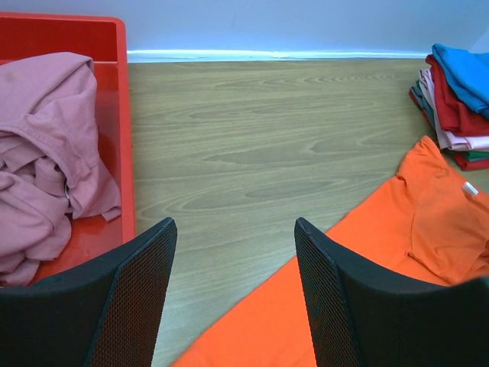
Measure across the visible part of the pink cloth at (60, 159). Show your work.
Actual size ≈ 25.3 cm
Endpoints: (60, 53), (60, 252)
Apparent size = 252 − 53 = 199 px
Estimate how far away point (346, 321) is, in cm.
7.3
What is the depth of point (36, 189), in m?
0.325
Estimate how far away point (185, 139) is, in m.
0.488
